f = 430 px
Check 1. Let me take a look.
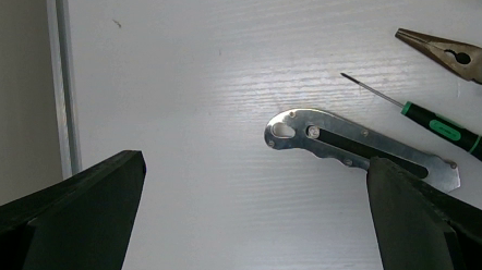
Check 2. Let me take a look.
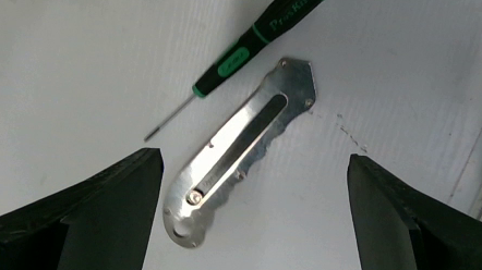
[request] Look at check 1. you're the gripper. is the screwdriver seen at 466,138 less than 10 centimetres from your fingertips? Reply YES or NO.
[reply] NO
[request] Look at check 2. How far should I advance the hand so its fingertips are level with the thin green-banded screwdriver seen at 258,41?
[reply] Approx. 8.4 centimetres.
